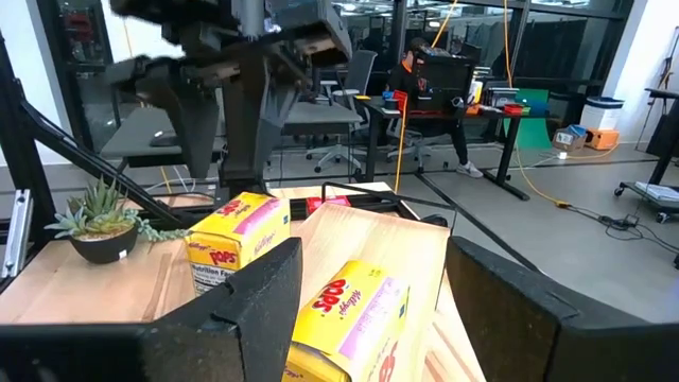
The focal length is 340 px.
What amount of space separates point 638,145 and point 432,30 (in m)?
3.692

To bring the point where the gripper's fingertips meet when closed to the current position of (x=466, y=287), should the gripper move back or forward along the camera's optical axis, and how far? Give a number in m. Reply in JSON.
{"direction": "back", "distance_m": 0.018}

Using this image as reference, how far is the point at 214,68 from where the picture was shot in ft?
0.830

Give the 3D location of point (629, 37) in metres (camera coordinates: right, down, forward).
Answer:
(3.586, -1.953, 4.316)

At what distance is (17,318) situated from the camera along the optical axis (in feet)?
1.589

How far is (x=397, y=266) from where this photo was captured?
0.405 m

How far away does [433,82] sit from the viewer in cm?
251.4

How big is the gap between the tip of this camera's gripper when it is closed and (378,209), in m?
0.743

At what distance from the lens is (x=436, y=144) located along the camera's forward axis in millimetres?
4326

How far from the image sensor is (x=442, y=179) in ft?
11.940

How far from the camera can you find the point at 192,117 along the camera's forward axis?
0.260 meters

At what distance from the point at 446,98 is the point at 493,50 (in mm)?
1971

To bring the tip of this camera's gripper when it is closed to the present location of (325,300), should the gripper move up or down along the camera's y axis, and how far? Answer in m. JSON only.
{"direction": "down", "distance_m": 0.032}

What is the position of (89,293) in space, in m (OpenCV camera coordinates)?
(-0.406, 0.160, 0.539)

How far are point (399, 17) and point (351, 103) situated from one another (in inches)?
43.35

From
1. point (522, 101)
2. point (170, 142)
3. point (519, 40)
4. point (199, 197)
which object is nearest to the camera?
point (199, 197)

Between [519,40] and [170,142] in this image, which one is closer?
[170,142]

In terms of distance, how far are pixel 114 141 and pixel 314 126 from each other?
62.2cm

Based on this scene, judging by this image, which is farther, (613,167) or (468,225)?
(613,167)

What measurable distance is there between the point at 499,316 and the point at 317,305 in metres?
0.097

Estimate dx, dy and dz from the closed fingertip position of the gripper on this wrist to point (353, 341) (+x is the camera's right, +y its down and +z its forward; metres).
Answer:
(-0.007, 0.042, 0.031)

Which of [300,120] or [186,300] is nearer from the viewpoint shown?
[186,300]

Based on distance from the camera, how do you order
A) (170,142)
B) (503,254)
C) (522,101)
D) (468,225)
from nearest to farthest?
(170,142), (503,254), (468,225), (522,101)

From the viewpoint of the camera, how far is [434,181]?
3.597m

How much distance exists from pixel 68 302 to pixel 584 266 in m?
2.734

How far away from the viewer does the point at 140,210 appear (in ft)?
2.300

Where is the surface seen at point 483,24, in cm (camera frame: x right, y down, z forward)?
(156.4, -190.6, 390.3)
